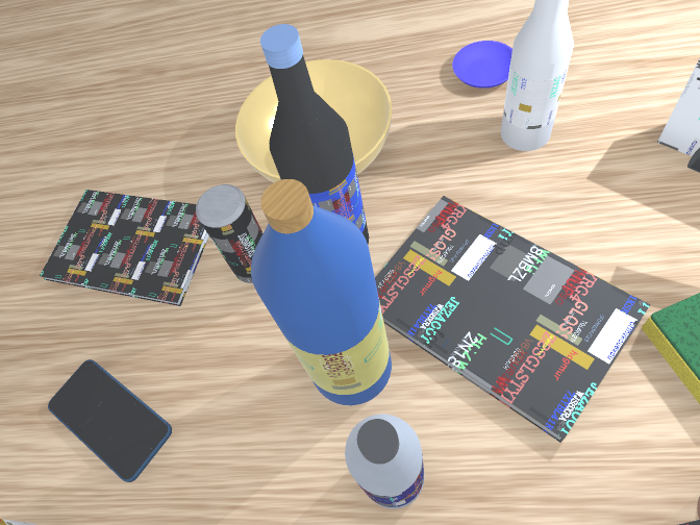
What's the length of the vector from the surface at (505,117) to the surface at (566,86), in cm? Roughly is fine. Approximately 12 cm.
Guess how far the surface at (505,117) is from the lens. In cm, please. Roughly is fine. Roughly 70 cm from the viewpoint.
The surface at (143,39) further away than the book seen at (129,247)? yep
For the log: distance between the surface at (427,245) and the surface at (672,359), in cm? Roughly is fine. About 26 cm.
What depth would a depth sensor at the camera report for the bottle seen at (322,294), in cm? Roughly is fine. It's about 38 cm away.
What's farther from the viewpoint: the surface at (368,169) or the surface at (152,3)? I think the surface at (152,3).
